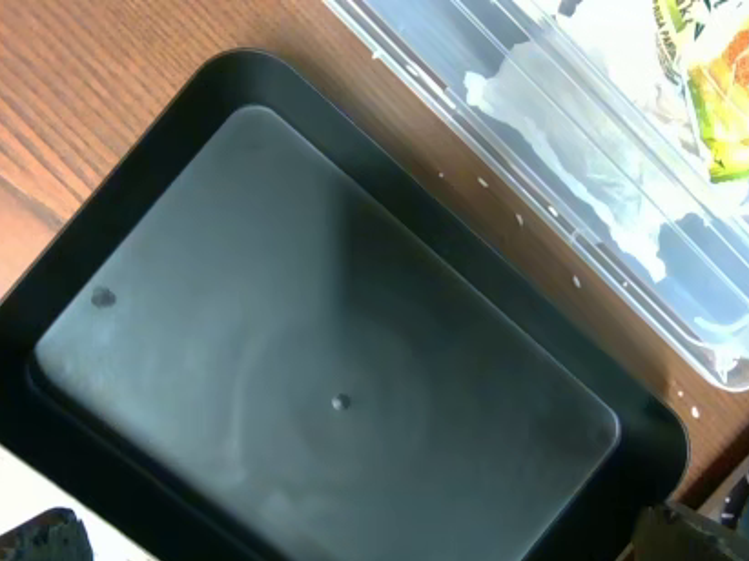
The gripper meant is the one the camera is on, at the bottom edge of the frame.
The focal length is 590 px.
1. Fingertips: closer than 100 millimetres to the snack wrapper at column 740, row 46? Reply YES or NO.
NO
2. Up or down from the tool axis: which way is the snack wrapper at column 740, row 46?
up
